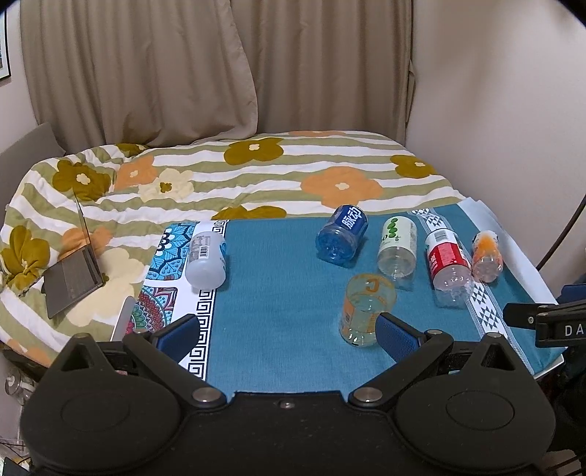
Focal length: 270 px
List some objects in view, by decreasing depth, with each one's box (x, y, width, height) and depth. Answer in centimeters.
- beige curtain: [231, 0, 182, 143]; 115.5 cm
- floral striped blanket: [0, 131, 463, 234]; 94.5 cm
- black laptop: [42, 197, 63, 122]; 63.0 cm
- blue plastic bottle: [316, 205, 52, 61]; 40.0 cm
- clear plastic bottle: [377, 216, 40, 63]; 37.2 cm
- white plastic bottle: [184, 231, 42, 59]; 36.4 cm
- clear plastic bottle: [472, 230, 31, 53]; 35.9 cm
- clear plastic bottle: [425, 228, 48, 79]; 34.2 cm
- clear plastic bottle: [339, 274, 58, 72]; 28.9 cm

